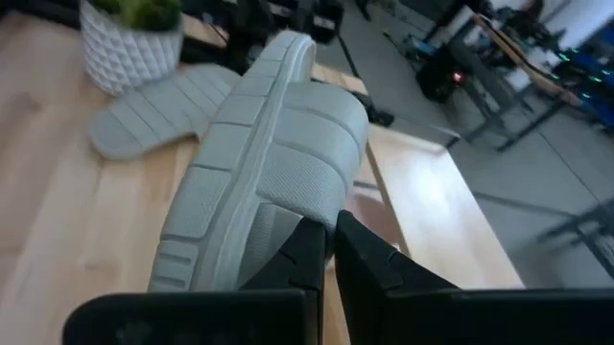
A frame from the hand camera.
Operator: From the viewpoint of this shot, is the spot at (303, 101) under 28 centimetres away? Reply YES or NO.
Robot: YES
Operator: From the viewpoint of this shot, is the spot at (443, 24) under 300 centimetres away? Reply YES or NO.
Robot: NO
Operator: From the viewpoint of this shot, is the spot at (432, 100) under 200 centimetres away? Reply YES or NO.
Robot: NO
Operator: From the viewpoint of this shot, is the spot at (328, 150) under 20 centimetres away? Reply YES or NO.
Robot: YES
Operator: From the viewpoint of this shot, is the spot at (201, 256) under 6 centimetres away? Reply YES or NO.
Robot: NO
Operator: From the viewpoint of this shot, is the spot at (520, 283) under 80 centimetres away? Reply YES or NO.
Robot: YES
